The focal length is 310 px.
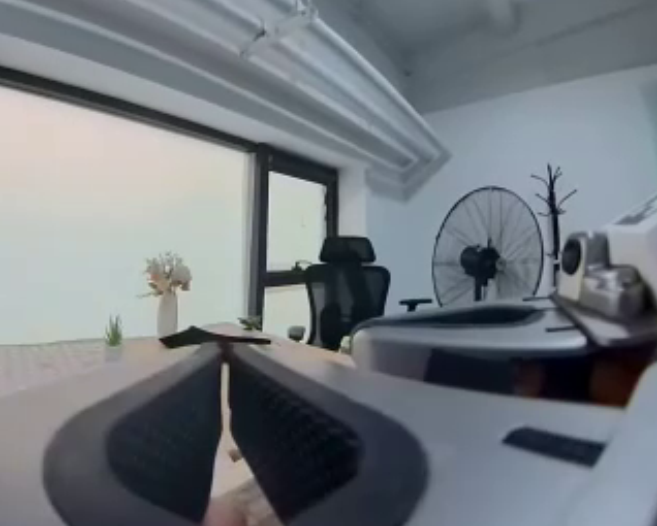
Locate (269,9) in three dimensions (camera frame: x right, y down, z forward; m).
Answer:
(-0.163, -0.951, 0.925)

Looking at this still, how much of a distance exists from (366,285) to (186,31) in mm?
1749

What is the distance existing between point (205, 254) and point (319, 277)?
2.430 feet

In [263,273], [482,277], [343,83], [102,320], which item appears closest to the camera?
[102,320]

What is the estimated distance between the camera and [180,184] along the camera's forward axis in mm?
1524

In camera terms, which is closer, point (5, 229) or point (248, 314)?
point (5, 229)

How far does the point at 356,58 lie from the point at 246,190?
3.417ft

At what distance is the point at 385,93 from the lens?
5.882 ft

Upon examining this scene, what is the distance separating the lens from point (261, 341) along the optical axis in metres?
1.16

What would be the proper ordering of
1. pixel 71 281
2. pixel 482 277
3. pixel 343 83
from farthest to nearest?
pixel 482 277 → pixel 343 83 → pixel 71 281

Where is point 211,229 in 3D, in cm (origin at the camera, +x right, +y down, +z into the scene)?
(-67.3, -18.0, 173.4)

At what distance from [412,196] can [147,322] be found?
2.91 meters

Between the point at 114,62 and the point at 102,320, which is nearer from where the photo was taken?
the point at 114,62

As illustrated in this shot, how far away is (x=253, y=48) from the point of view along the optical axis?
3.761 ft

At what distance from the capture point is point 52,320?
102.7 centimetres

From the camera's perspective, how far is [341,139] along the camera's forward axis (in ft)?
7.56

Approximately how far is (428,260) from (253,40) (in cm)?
281.7

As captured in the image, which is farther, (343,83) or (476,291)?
(476,291)

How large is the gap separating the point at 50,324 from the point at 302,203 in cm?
187.3

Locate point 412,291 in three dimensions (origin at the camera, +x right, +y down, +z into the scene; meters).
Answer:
(0.885, 0.313, 3.490)

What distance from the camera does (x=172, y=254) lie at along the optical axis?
103.4 cm

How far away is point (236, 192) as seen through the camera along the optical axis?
73.63 inches

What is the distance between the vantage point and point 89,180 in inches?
43.32
